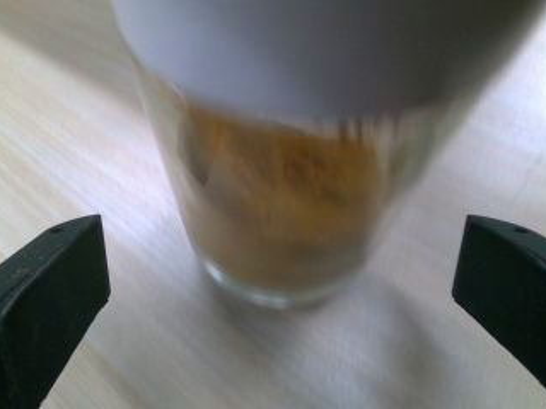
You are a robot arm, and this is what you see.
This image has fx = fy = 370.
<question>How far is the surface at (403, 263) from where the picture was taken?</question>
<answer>0.134m.</answer>
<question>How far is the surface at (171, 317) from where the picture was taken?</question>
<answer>0.120m.</answer>
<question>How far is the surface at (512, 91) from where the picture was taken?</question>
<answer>0.175m.</answer>
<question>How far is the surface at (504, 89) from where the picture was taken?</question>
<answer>0.176m.</answer>
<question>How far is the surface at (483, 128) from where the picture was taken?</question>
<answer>0.164m.</answer>
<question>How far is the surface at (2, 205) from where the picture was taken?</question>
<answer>0.136m.</answer>
